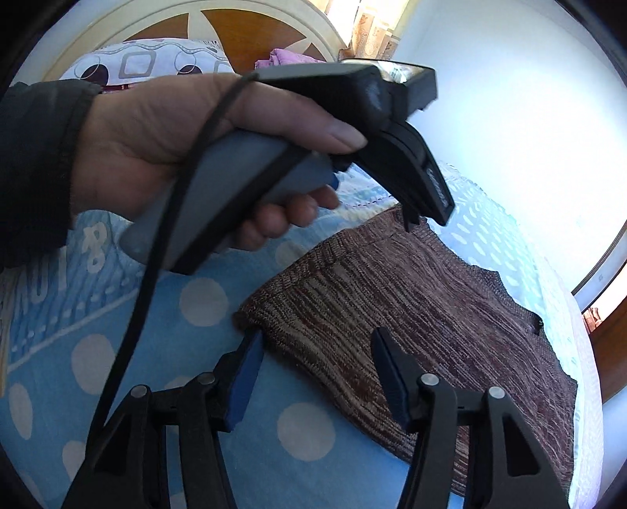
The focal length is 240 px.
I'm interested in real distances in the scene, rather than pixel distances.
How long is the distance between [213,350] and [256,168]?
0.087 metres

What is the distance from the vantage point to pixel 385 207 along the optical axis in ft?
0.941

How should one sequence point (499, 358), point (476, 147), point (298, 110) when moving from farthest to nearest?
point (476, 147) → point (499, 358) → point (298, 110)

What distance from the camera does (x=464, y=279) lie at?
23.4 centimetres

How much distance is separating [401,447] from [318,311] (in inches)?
3.75

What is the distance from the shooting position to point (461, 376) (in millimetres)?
146

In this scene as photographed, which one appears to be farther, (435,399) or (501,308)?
(501,308)

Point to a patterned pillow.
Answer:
(149, 63)

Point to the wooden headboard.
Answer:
(243,31)

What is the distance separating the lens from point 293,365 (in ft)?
0.382

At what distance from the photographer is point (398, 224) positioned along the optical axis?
24.6 cm

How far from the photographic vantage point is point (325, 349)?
0.127 metres

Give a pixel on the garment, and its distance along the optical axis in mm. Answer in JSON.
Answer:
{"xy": [412, 313], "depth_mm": 171}

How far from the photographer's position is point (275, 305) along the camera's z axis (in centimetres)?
13.3

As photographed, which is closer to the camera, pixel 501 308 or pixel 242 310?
pixel 242 310

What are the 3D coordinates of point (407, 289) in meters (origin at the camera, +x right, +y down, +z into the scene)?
(0.074, 0.016, 0.185)

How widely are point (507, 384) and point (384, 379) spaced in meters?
0.170

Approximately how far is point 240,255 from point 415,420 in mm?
136

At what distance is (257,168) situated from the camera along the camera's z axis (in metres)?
0.093

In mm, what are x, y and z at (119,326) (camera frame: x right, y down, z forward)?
(-101, 29, 91)
